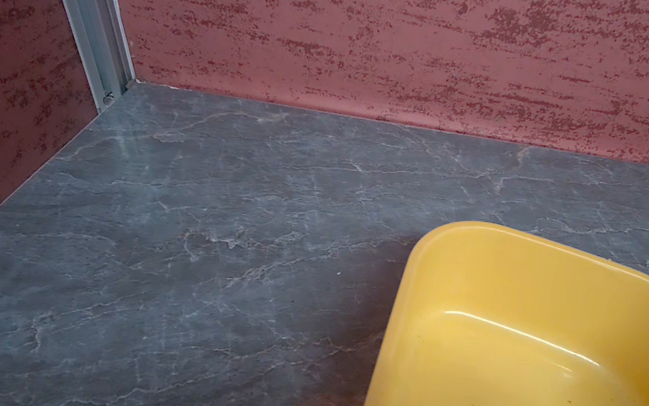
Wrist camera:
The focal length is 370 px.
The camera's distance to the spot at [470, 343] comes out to 8.4 in.
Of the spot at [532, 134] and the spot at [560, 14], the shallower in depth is the spot at [560, 14].
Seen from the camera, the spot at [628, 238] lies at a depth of 12.2 in.
